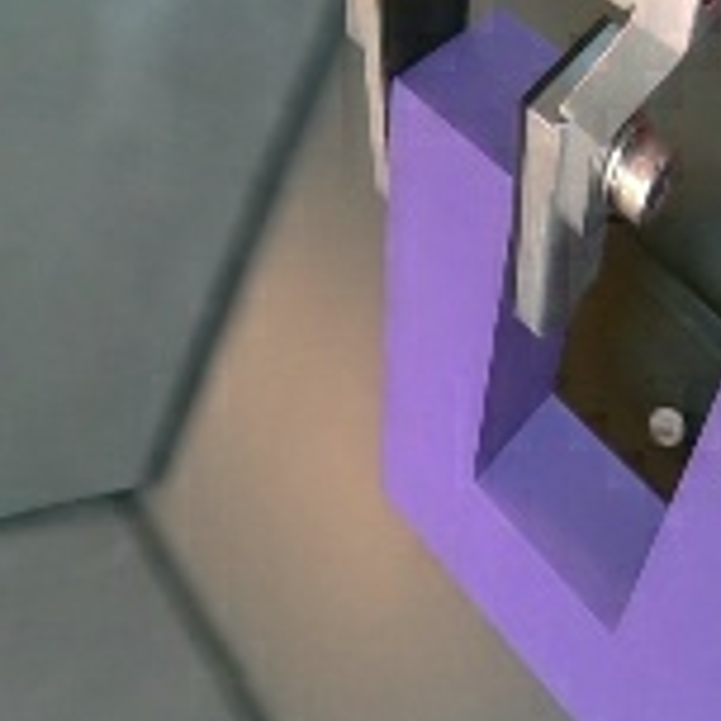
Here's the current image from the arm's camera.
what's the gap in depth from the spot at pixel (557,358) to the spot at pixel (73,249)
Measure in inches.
7
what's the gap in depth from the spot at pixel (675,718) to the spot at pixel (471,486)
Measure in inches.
1
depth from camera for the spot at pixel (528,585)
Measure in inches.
7
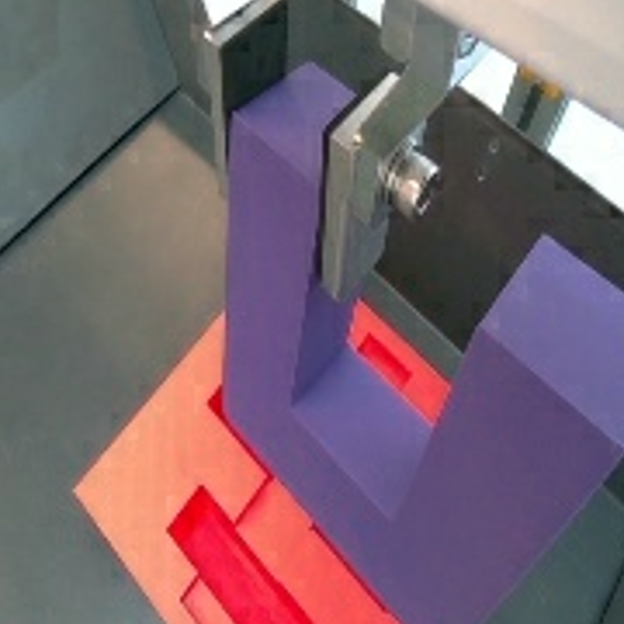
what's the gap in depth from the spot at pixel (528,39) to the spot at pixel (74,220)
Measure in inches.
17
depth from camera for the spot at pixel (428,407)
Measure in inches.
16
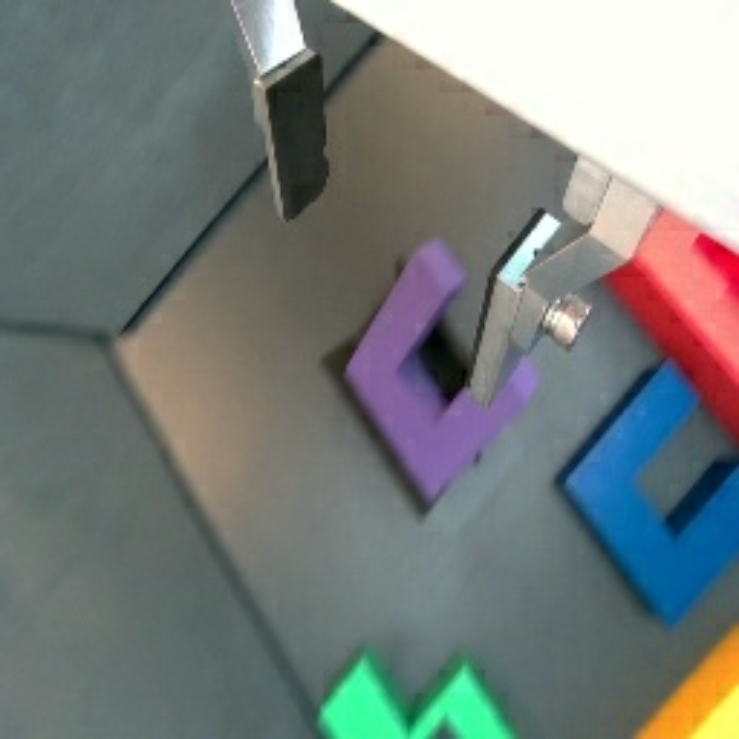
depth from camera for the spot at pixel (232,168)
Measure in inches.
16
